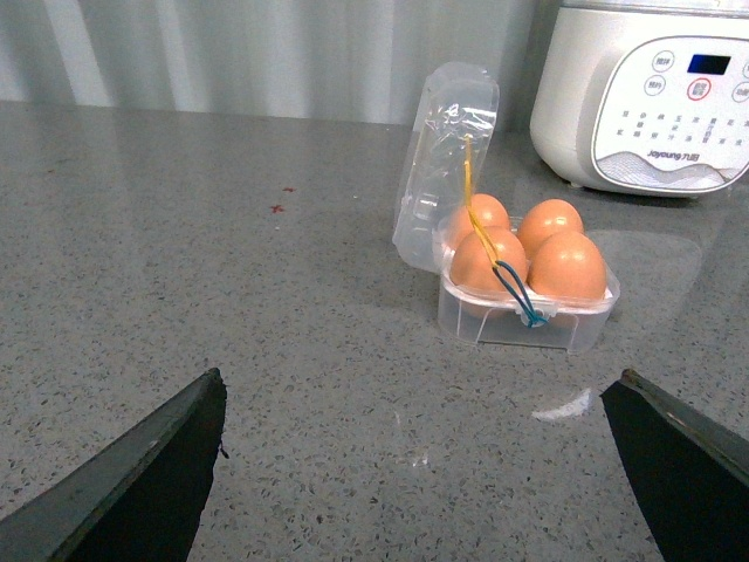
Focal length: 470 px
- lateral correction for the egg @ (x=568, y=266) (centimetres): right: 9.5
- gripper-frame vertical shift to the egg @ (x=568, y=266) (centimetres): down: 4.5
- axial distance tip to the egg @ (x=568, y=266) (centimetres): 14.4
